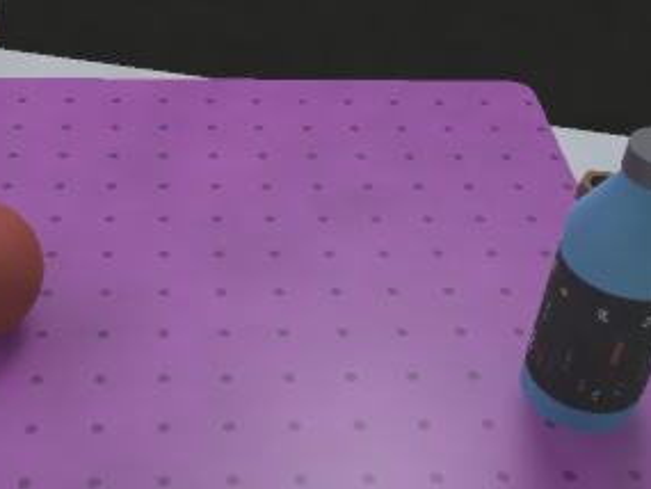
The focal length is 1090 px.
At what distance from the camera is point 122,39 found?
1159 mm

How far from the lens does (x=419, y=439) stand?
1.787 feet

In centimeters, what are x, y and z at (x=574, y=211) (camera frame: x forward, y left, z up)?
(51.5, -11.4, 1.5)

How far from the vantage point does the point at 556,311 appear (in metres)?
0.531

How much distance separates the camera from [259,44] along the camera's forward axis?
1.142 metres

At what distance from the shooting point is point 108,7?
3.726 ft

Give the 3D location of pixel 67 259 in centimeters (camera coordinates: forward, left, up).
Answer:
(61.9, 14.9, -0.9)

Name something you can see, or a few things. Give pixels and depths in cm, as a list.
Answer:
- bottle [615,286]: 49.9 cm

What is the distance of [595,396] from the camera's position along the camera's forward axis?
21.34 inches

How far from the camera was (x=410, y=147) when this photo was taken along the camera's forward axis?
0.735 m

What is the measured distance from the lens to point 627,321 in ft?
1.670
